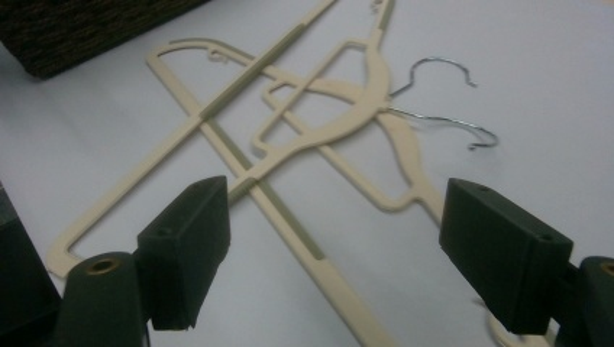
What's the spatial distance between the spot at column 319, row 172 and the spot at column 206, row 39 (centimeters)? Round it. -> I'd say 21 centimeters.
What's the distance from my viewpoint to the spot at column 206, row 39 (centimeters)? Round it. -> About 33 centimeters.
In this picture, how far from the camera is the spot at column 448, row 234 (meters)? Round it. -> I'd say 0.10 meters.
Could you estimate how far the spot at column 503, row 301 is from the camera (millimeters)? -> I'd estimate 74 millimeters.
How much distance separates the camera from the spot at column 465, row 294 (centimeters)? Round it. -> I'd estimate 16 centimeters.
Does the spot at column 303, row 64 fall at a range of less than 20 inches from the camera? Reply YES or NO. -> YES
